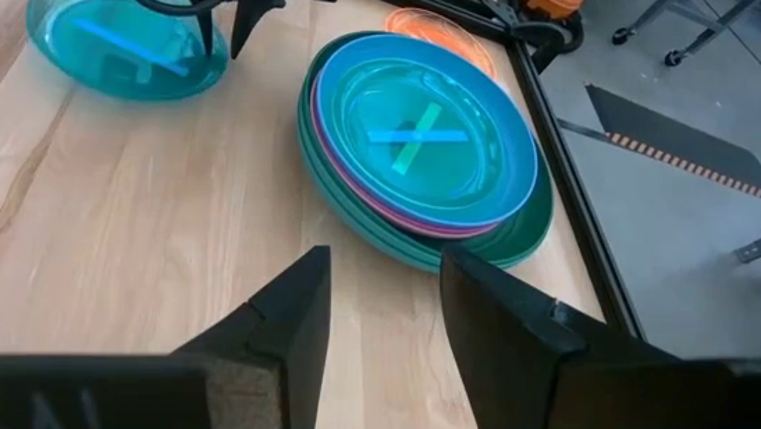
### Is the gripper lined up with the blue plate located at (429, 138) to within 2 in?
No.

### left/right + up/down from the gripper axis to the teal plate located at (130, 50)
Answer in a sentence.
Along its own axes, the gripper should go toward the teal plate located at (130, 50) by 7.3 in to the left and 1.1 in up.

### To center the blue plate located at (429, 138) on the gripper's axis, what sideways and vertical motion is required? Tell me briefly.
Move 2.6 in to the right and 1.7 in down.

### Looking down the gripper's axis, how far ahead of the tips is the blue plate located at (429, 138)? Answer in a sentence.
Counting only the direction the gripper points, the blue plate located at (429, 138) is ahead of the jaw tips by 11.2 in.

